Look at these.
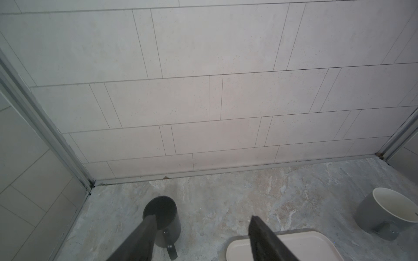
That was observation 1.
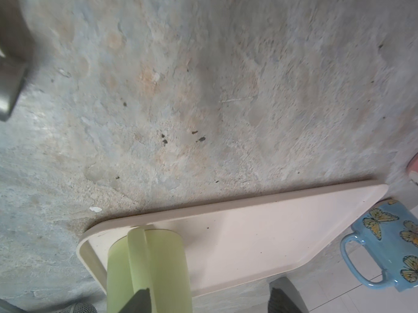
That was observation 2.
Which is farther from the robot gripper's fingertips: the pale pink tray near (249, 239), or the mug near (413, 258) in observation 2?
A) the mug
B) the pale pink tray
A
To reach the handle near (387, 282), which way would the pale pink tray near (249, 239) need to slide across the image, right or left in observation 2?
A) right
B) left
A
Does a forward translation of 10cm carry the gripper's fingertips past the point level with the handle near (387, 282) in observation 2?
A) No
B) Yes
A
